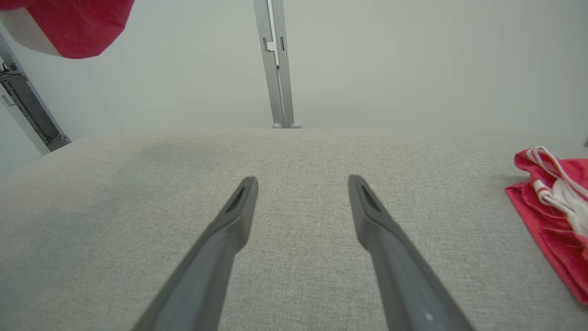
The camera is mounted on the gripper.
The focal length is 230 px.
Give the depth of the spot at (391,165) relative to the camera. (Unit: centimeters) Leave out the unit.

29.7

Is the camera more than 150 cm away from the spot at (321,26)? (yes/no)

no

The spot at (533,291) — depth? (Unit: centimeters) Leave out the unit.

15.7

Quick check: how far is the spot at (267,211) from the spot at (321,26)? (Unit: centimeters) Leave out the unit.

56.6

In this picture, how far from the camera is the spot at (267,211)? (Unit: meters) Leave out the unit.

0.245

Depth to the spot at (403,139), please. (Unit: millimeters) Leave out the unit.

367

